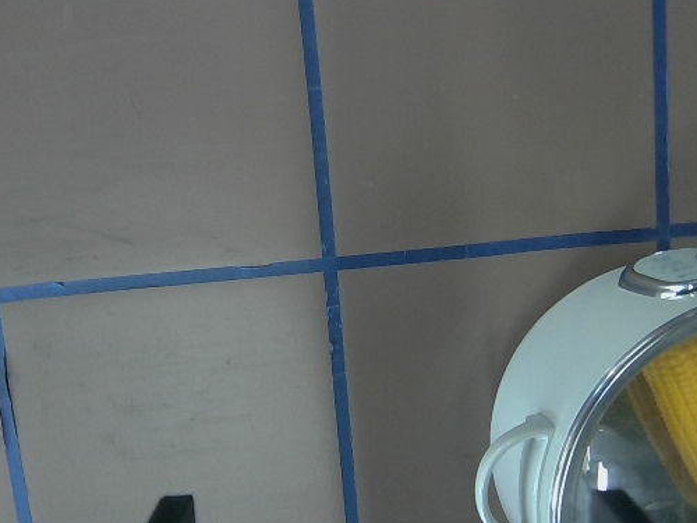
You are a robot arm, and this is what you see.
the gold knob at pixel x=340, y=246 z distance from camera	not in view
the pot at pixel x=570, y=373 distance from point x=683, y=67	244 mm
